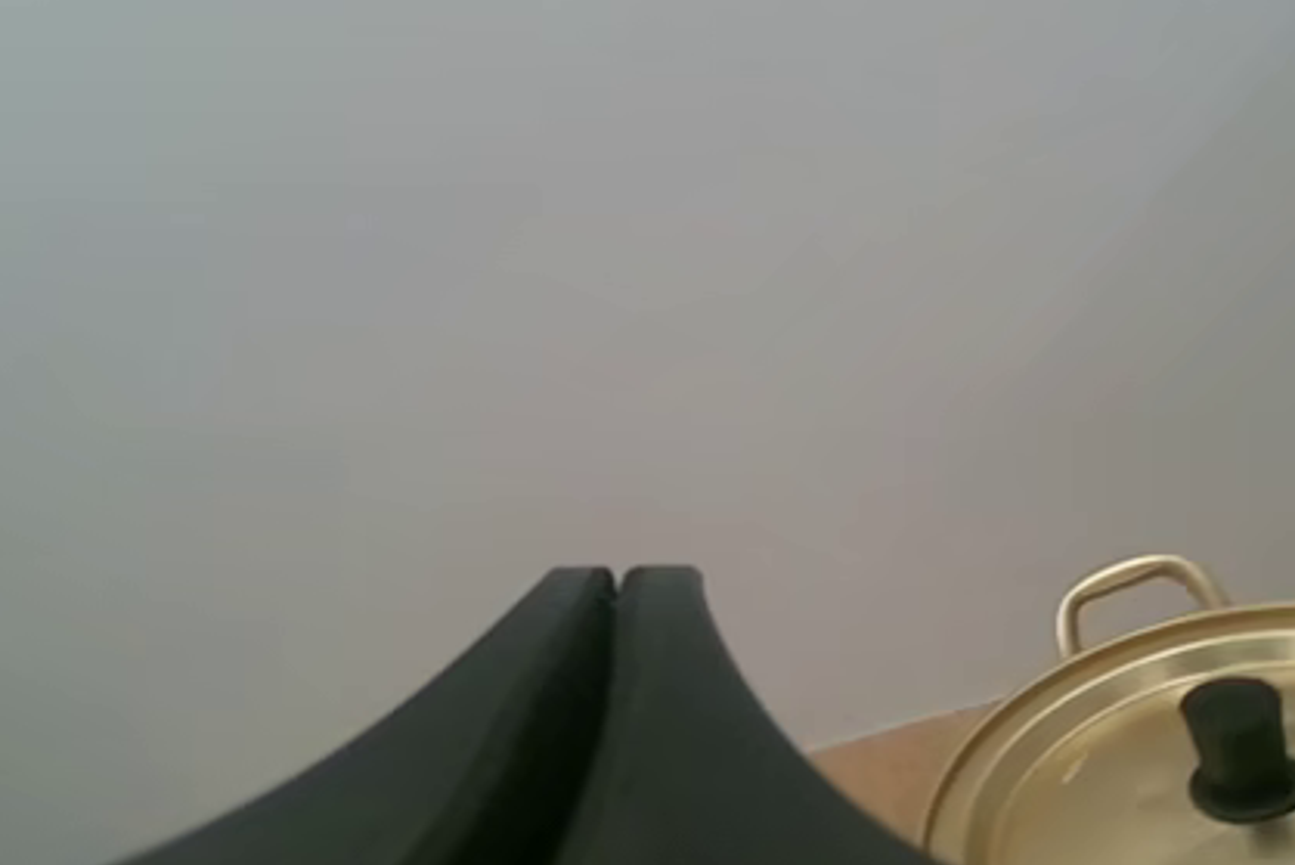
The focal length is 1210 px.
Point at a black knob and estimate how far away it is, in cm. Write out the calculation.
Pixel: (1246, 779)
Opposite edges: (1232, 676), (1256, 820)
Span in pixels = √((1256 - 1232)² + (820 - 676)²) = 146 px
Actual span ≈ 3.2 cm
Depth = focal length · actual span / span in pixels = 1210 · 3.2 / 146 = 26.5 cm
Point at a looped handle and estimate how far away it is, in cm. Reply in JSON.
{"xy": [1157, 565], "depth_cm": 37.8}
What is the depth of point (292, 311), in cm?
47.7
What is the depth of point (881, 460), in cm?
48.4
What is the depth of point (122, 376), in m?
0.49
